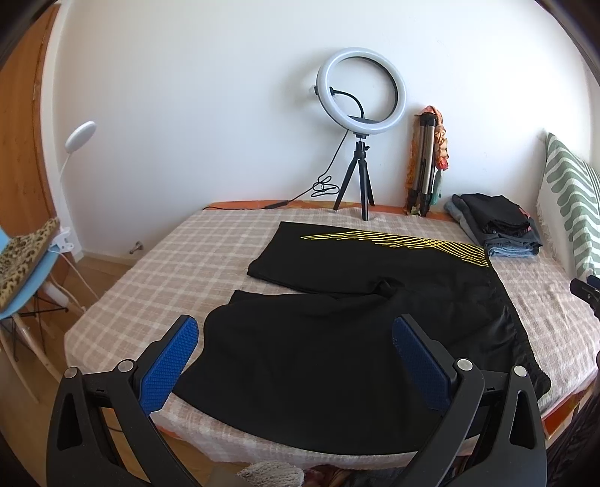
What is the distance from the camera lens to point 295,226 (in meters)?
0.521

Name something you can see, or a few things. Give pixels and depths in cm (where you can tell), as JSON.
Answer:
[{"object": "checked bed", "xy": [168, 262], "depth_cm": 42.4}, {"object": "blue chair", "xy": [29, 288]}]

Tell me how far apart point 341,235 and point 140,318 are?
0.418 m

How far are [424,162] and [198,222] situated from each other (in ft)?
2.153

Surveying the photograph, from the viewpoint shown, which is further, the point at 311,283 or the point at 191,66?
the point at 191,66

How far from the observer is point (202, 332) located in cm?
27.5

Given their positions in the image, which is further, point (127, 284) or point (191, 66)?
point (191, 66)

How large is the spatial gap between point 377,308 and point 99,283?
4.426 ft

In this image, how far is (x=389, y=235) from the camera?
0.478 meters

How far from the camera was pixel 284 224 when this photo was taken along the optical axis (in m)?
0.529

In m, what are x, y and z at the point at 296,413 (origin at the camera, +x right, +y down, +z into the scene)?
(0.001, 0.154, 0.174)

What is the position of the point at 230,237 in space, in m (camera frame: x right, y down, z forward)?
(-0.148, -0.024, 0.506)

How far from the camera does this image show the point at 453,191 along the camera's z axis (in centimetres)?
60.8

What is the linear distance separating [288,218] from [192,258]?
26.0cm

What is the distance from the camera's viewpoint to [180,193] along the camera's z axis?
764mm

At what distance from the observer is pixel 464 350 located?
21.1 cm

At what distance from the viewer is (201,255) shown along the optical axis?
17.46 inches

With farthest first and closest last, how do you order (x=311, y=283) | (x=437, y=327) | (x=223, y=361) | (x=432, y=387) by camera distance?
(x=311, y=283) → (x=437, y=327) → (x=223, y=361) → (x=432, y=387)
